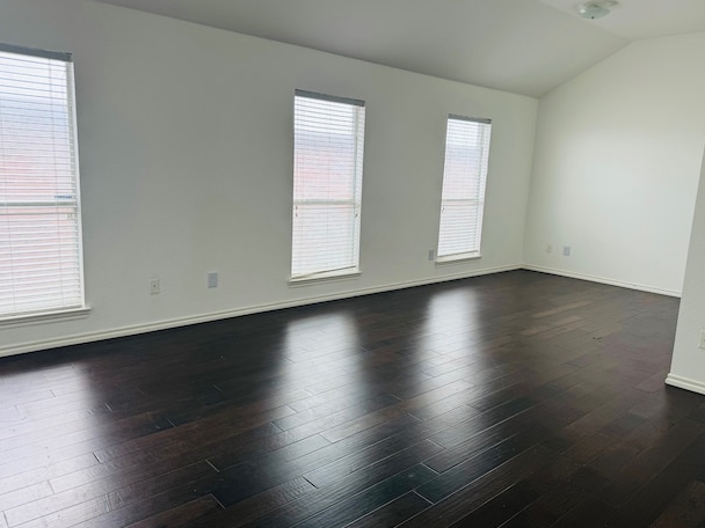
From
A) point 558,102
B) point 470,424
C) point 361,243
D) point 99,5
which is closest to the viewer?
point 470,424

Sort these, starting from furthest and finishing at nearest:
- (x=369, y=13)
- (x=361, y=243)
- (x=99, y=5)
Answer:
(x=361, y=243)
(x=369, y=13)
(x=99, y=5)

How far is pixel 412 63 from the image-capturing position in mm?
4841

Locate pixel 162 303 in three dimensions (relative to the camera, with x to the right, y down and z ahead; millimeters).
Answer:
(-1422, 300, 3795)

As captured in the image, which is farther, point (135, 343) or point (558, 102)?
point (558, 102)

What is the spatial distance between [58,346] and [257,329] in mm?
1338

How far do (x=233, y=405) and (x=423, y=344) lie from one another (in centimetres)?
157

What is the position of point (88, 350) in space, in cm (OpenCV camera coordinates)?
(-175, 57, 335)

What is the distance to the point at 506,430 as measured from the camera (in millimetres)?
2510

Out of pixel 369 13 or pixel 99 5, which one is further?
pixel 369 13

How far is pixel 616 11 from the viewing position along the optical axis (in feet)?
15.1

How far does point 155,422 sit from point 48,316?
139 cm

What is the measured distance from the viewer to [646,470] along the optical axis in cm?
220

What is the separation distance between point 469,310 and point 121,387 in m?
3.02

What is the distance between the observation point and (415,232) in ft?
17.9

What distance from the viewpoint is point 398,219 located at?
5.24 meters

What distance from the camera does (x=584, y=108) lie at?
615cm

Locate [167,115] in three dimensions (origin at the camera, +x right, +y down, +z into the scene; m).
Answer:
(-1.31, -1.06, 3.58)

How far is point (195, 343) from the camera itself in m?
3.56

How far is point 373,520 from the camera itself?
6.00ft

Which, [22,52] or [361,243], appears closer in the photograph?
[22,52]

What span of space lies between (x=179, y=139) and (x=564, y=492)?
3231 millimetres

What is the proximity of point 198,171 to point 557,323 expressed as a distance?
323 cm
